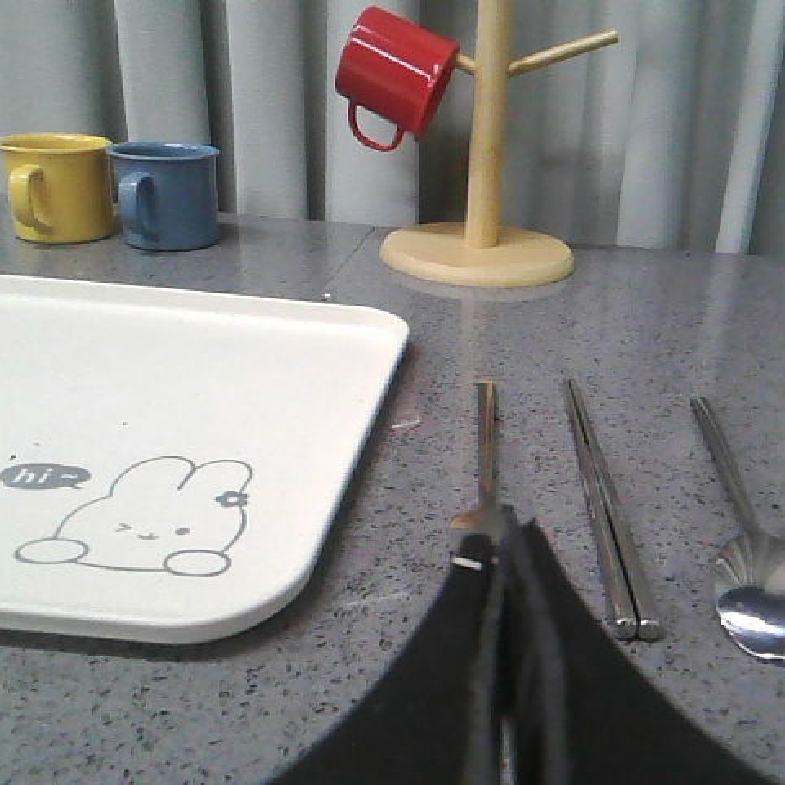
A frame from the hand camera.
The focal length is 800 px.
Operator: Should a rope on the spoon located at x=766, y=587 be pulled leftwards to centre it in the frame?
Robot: yes
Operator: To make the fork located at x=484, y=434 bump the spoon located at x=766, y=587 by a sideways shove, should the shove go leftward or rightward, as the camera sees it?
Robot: rightward
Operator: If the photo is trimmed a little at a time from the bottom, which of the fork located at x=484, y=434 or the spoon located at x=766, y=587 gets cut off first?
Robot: the spoon
